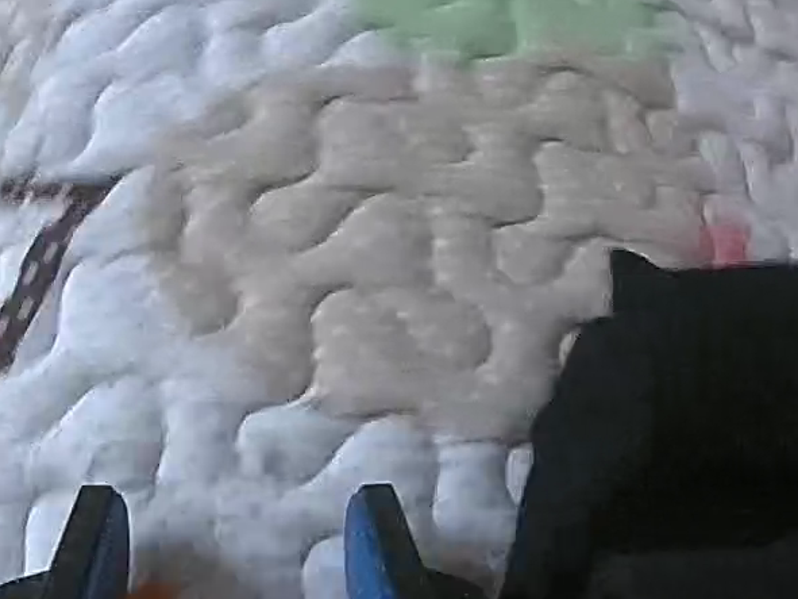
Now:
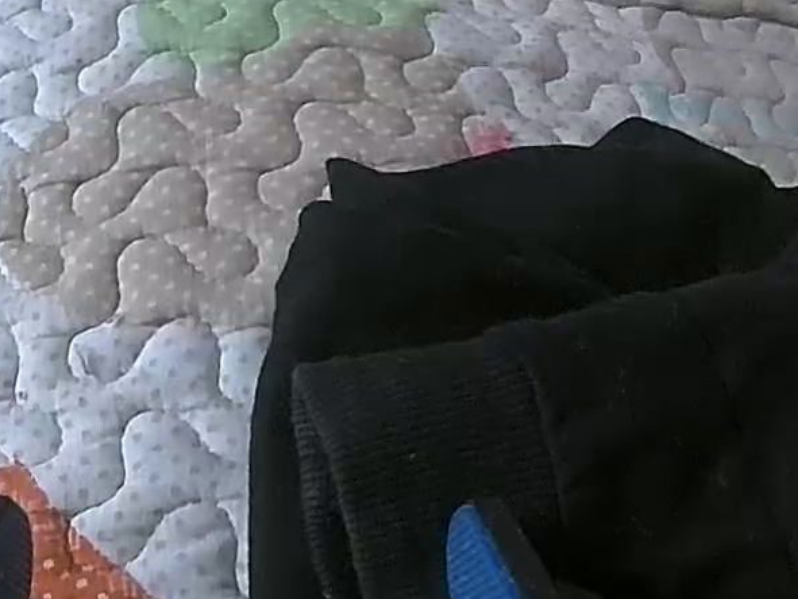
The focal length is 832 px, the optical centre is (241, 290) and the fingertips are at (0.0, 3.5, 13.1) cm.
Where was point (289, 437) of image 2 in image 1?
out of view
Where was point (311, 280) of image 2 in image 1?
[617, 434]
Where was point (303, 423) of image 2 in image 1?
out of view
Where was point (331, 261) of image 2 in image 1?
[648, 413]
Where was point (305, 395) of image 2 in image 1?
out of view
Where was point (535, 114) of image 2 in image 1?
[767, 205]
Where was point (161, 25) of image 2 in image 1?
out of view
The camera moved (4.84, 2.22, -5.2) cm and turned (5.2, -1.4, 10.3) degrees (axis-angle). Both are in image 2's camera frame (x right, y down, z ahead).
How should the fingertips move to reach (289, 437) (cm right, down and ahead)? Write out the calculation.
In image 1: out of view, so can't triangulate
Estimated depth ≈ 14.7 cm
Right of the camera = (x − centre x) × depth / focal length = (289 − 241) × 14.7 / 832 = 0.8 cm
Down from the camera = (y − centre y) × depth / focal length = (437 − 290) × 14.7 / 832 = 2.6 cm
From the fingertips = (right, down, depth) − fingertips = (0.8, 2.6, 14.7) − (0.0, 3.5, 13.1) = (0.8, -0.9, 1.6) cm
Between the fingers? no
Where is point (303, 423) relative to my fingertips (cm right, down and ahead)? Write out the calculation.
In image 1: out of view, so can't triangulate
Estimated depth ≈ 13.8 cm
Right of the camera = (x − centre x) × depth / focal length = (303 − 241) × 13.8 / 832 = 1.0 cm
Down from the camera = (y − centre y) × depth / focal length = (423 − 290) × 13.8 / 832 = 2.2 cm
From the fingertips = (right, down, depth) − fingertips = (1.0, 2.2, 13.8) − (0.0, 3.5, 13.1) = (1.0, -1.3, 0.7) cm
Between the fingers? maybe
